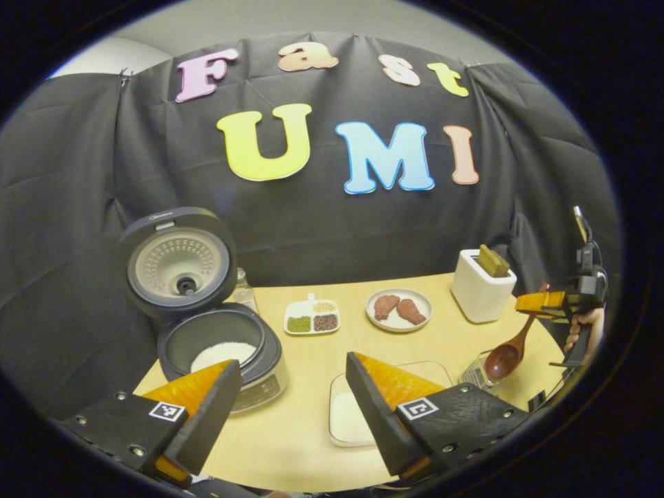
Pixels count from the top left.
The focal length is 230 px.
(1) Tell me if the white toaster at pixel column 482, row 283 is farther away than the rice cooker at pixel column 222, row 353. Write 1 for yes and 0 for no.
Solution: 1
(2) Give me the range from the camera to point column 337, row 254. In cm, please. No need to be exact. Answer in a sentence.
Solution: From the viewpoint of this photo, point column 337, row 254 is 87 cm away.
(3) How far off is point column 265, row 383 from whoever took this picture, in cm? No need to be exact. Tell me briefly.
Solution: Point column 265, row 383 sits 29 cm from the camera.
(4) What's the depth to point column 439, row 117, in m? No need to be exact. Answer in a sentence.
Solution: The camera is separated from point column 439, row 117 by 0.69 m.
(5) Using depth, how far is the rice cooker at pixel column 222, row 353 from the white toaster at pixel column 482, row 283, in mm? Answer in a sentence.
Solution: The 3D distance between the rice cooker at pixel column 222, row 353 and the white toaster at pixel column 482, row 283 comes to 726 mm.
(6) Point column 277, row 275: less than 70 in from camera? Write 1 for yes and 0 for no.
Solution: 1
